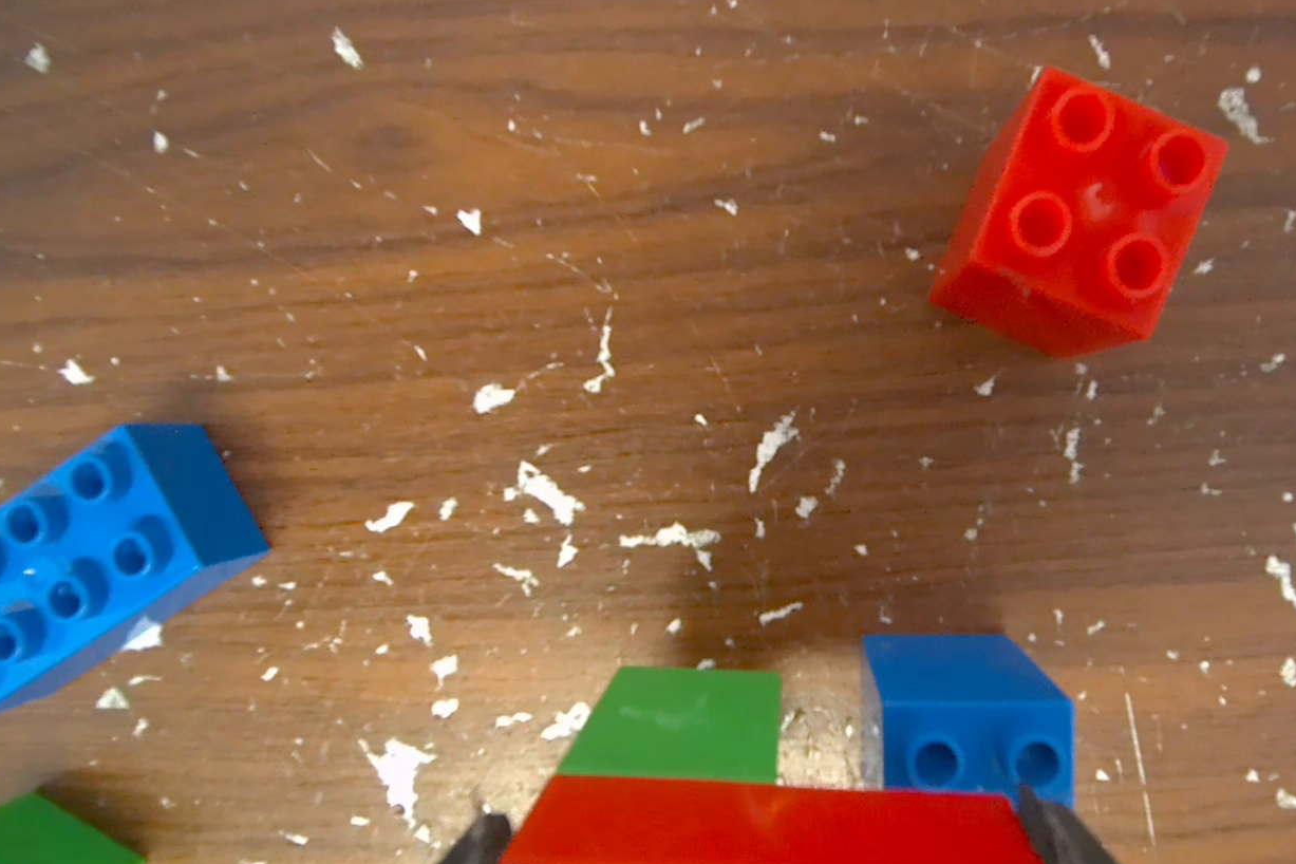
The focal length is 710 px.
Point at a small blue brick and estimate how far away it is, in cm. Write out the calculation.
Pixel: (964, 712)
Opposite edges: (865, 717), (1073, 721)
Span in pixels = √((1073 − 865)² + (721 − 717)²) = 208 px
True span ≈ 3.3 cm
Depth = focal length × true span ÷ span in pixels = 710 × 3.3 ÷ 208 = 11.3 cm
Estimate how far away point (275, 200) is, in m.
0.158
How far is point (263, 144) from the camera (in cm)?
15.8
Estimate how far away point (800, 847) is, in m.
0.080
